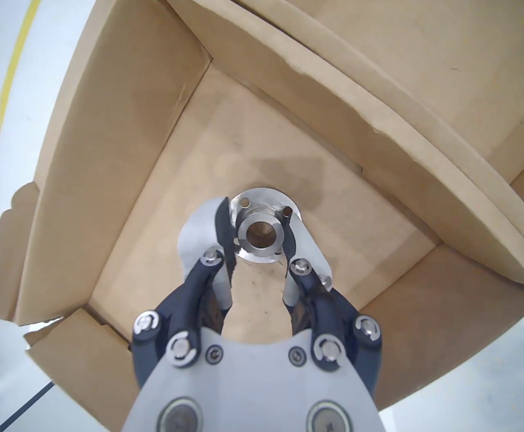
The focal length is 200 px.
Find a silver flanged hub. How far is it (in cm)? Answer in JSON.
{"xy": [259, 212], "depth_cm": 12.5}
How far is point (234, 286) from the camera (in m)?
0.169
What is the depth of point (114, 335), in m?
0.213
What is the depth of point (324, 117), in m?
0.091
